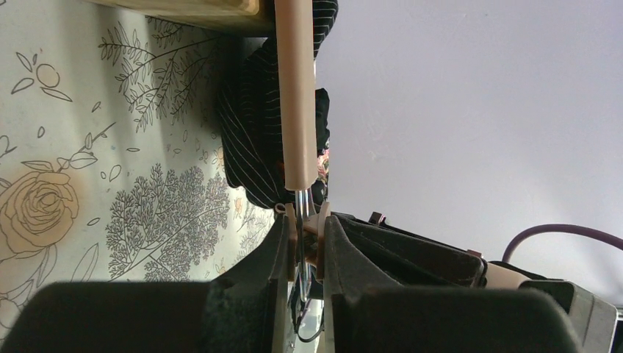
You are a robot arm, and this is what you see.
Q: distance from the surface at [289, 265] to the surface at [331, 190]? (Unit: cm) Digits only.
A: 80.2
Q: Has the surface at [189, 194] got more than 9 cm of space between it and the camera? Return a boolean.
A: True
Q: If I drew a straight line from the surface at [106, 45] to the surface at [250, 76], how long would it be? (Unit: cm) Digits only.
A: 9.3
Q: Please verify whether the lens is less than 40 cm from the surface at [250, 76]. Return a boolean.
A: True
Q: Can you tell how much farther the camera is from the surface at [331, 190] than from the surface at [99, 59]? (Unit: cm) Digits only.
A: 78.0
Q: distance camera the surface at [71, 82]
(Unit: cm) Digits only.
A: 11.2
